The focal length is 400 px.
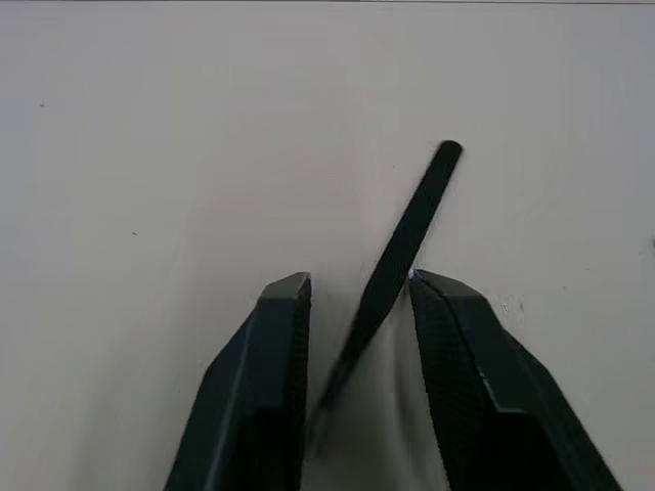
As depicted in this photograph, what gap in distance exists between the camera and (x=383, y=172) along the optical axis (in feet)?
0.403

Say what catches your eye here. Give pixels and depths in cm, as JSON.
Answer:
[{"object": "tweezers", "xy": [395, 257], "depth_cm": 10.7}]

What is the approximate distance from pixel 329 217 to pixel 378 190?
0.056 feet

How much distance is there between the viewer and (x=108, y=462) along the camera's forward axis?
84mm

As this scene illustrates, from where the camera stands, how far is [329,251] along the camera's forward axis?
10.9 centimetres

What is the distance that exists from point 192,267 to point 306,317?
4.0 centimetres

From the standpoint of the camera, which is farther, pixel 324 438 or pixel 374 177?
pixel 374 177

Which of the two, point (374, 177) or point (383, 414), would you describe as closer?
point (383, 414)

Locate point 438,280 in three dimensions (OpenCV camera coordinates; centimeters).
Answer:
(2.4, 0.8, 8.9)

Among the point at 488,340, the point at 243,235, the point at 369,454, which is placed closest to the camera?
the point at 488,340

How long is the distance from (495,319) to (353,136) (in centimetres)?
8.0

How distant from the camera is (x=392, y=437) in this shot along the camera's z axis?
0.088 m

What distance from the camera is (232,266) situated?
0.108 metres

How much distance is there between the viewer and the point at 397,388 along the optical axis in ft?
0.303

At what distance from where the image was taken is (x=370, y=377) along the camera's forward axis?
9.4 cm

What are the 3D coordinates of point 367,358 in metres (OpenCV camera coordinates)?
(0.009, 0.027, 0.096)

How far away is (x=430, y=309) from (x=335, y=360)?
0.087ft

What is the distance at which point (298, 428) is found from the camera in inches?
2.77
